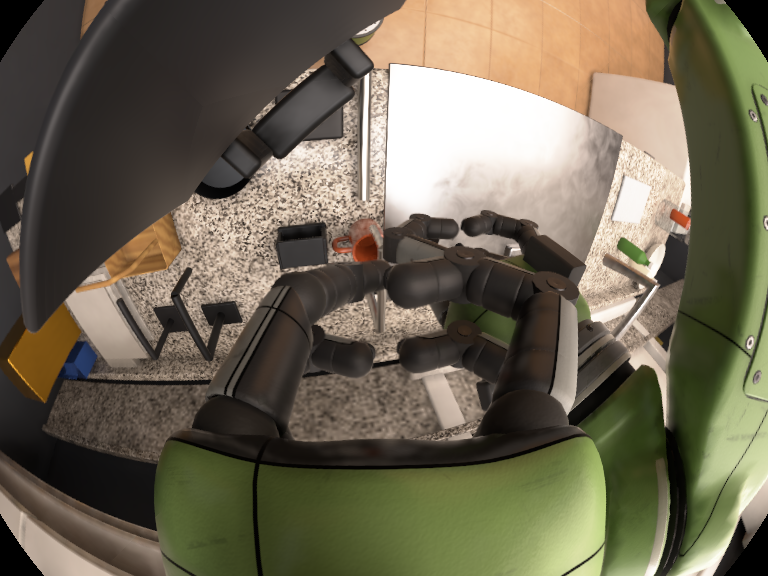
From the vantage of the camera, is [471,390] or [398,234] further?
[471,390]

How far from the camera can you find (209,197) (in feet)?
1.31

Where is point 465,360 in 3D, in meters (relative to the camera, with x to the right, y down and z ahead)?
(0.035, 0.031, 0.107)

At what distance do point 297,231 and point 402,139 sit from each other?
273 millimetres

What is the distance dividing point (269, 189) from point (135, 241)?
0.35 metres

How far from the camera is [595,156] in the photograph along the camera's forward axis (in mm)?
548

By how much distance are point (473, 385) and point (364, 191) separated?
695 millimetres

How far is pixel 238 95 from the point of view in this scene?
0.08m

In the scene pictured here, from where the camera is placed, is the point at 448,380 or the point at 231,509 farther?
the point at 448,380

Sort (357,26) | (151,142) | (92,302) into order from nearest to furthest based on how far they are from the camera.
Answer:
(151,142) → (357,26) → (92,302)

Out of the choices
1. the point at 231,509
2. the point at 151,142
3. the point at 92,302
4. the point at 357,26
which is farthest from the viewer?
the point at 92,302

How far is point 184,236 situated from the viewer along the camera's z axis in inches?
17.94

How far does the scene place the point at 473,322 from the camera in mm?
121

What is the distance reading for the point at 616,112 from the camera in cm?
104.7

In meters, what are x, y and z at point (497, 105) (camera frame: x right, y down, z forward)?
(0.238, -0.383, 0.438)

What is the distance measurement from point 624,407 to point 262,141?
0.934ft

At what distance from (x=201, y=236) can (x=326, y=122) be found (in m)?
0.34

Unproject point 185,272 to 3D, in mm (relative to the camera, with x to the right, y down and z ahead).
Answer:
(-378, -30, 414)

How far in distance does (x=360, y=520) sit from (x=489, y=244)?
2.299 ft

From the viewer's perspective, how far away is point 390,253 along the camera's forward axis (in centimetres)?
16.3

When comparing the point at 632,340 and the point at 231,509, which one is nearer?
the point at 231,509

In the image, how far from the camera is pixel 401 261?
0.526 ft

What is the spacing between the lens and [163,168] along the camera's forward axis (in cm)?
7.1
